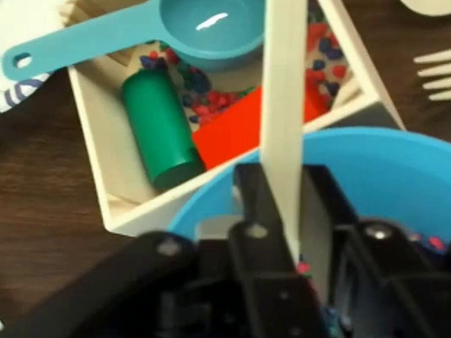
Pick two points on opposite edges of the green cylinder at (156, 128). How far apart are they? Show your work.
True span ≈ 2.8 cm
Opposite edges: (135, 137), (185, 118)
Span in pixels = √((185 - 135)² + (137 - 118)²) = 53 px
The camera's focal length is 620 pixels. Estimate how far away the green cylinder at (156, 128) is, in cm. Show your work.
Distance from the camera = focal length × true span / span in pixels = 620 × 2.8 / 53 = 32.8 cm
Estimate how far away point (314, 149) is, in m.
0.24
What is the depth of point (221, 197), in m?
0.26
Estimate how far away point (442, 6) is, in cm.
28.2
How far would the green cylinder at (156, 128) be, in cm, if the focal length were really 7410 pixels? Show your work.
Distance from the camera = focal length × true span / span in pixels = 7410 × 2.8 / 53 = 391.5 cm
